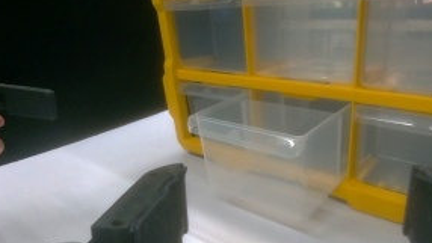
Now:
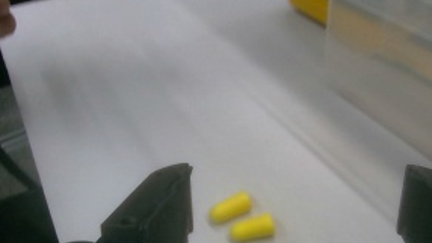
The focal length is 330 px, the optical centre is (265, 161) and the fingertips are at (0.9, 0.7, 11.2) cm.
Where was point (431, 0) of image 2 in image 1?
[252, 130]
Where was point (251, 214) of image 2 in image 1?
out of view
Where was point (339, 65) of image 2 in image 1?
[219, 180]
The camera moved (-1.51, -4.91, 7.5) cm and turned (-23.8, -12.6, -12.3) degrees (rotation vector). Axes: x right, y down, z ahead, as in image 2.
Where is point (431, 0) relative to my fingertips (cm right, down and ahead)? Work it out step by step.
In image 1: (252, 130)
Lens distortion: small
Corrected for the turn = (252, 130) rotated by (23.8, 12.6, 12.3) degrees = (354, -19)
Disparity in x = 354 - 431 = -77 px
Pixels from centre = 354 - 265 = 89 px
Depth = (focal length × move right - pixels from centre × move ahead) / disparity = (330 × (-1.51) - 89 × 7.5) / (-77) = (-498.3 - 667.5) / (-77) = -1165.8 / (-77) = 15.1 cm
Right of the camera = (x - centre x) × depth / focal length = (431 - 265) × 15.1 / 330 = 7.6 cm
Down from the camera = (y - centre y) × depth / focal length = (0 - 161) × 15.1 / 330 = -7.4 cm
Offset = (right, down, depth) - fingertips = (7.6, -7.4, 15.1) - (0.9, 0.7, 11.2) = (6.7, -8.1, 3.9) cm
Would the fingertips close on that exact spot? no
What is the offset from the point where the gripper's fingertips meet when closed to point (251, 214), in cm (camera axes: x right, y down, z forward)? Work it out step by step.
In image 1: out of view, so can't triangulate
Depth ≈ 19.8 cm
Right of the camera = (x - centre x) × depth / focal length = (251 - 265) × 19.8 / 330 = -0.8 cm
Down from the camera = (y - centre y) × depth / focal length = (214 - 161) × 19.8 / 330 = 3.2 cm
Offset = (right, down, depth) - fingertips = (-0.8, 3.2, 19.8) - (0.9, 0.7, 11.2) = (-1.7, 2.5, 8.6) cm
Would the fingertips close on that exact spot? no
